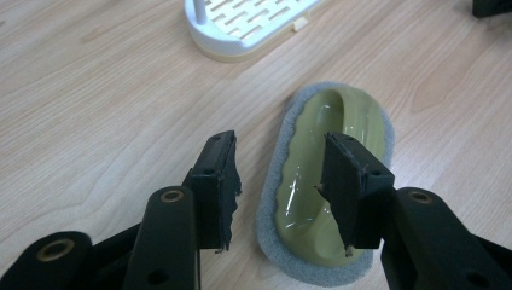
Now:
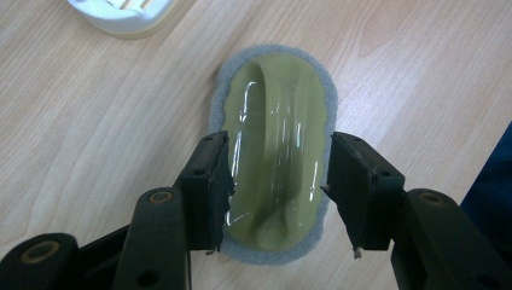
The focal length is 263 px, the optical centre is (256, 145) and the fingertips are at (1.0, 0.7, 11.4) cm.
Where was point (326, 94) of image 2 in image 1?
[385, 132]
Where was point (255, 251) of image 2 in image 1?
[303, 265]
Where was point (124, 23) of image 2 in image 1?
[226, 46]
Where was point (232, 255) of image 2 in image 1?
[279, 264]
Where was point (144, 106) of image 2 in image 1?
[220, 114]
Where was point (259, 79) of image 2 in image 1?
[332, 103]
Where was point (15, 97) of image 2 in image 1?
[118, 86]
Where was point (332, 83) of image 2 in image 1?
[390, 124]
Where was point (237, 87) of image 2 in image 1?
[310, 108]
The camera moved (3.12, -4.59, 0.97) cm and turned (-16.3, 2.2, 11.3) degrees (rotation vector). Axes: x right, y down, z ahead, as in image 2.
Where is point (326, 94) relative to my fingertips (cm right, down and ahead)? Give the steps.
Match in image 1: (385, 132)
Lens distortion: small
Corrected for the turn = (385, 132) rotated by (16.3, -2.2, -11.3) degrees = (368, 29)
Disparity in y = 29 − 94 = -65 px
Pixels from centre = 29 − 145 = -116 px
Depth = (focal length × move down − pixels from centre × move ahead) / disparity = (263 × (-4.59) − (-116) × 0.97) / (-65) = (-1207.17 − (-112.52)) / (-65) = -1094.65 / (-65) = 16.8 cm
Right of the camera = (x − centre x) × depth / focal length = (326 − 256) × 16.8 / 263 = 4.5 cm
Down from the camera = (y − centre y) × depth / focal length = (94 − 145) × 16.8 / 263 = -3.3 cm
Offset = (right, down, depth) − fingertips = (4.5, -3.3, 16.8) − (1.0, 0.7, 11.4) = (3.5, -4.0, 5.4) cm
Between the fingers? no
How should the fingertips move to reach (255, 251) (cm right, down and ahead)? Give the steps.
Match in image 1: (303, 265)
Lens distortion: small
Corrected for the turn = (303, 265) rotated by (16.3, -2.2, -11.3) degrees = (303, 174)
Disparity in y = 174 − 251 = -77 px
Pixels from centre = 174 − 145 = 29 px
Depth = (focal length × move down − pixels from centre × move ahead) / disparity = (263 × (-4.59) − 29 × 0.97) / (-77) = (-1207.17 − 28.13) / (-77) = -1235.3 / (-77) = 16.0 cm
Right of the camera = (x − centre x) × depth / focal length = (255 − 256) × 16.0 / 263 = -0.1 cm
Down from the camera = (y − centre y) × depth / focal length = (251 − 145) × 16.0 / 263 = 6.4 cm
Offset = (right, down, depth) − fingertips = (-0.1, 6.4, 16.0) − (1.0, 0.7, 11.4) = (-1.1, 5.7, 4.6) cm
Between the fingers? no
